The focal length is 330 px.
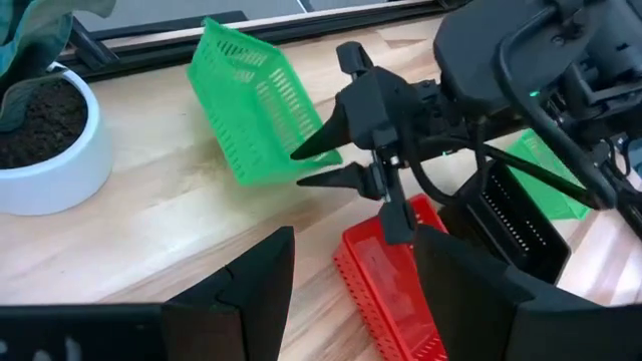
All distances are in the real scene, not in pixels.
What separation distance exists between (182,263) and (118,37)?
0.790ft

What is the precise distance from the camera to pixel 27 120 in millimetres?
215

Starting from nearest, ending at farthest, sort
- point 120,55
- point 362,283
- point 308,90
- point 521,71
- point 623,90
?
point 521,71, point 623,90, point 362,283, point 120,55, point 308,90

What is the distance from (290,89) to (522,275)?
29.7 centimetres

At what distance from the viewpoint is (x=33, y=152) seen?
8.29 inches

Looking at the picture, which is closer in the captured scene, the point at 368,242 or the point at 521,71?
the point at 521,71

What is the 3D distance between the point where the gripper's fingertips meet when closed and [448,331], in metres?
0.04

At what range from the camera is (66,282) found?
24.4 cm

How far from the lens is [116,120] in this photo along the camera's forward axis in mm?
305

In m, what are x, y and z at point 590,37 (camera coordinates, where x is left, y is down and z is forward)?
(-0.136, -0.075, 0.164)

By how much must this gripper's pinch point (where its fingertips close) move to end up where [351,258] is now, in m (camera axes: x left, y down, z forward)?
(-0.015, 0.049, 0.189)

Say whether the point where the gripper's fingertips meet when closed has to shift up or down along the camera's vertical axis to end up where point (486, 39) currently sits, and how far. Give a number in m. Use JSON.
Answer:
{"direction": "up", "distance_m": 0.101}

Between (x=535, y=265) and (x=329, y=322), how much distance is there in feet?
0.98

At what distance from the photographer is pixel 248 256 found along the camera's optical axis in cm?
8.1

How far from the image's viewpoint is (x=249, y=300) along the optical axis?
6.2 cm

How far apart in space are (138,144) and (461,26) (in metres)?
0.29

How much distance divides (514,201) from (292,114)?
32.1 cm

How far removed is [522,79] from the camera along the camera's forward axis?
172mm

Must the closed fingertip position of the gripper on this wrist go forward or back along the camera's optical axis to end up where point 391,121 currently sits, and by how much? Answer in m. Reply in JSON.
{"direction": "forward", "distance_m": 0.117}

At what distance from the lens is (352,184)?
282mm

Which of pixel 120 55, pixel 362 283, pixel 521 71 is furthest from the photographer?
pixel 120 55

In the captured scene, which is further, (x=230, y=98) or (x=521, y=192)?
(x=521, y=192)

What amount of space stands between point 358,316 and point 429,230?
0.26 metres

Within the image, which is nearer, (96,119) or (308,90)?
(96,119)

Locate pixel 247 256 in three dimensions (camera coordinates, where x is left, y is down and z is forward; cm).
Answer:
(1.9, 1.8, 8.1)

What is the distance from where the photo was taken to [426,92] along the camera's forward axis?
0.25 metres

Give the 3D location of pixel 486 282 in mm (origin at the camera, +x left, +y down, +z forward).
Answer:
(-33, 20, 66)
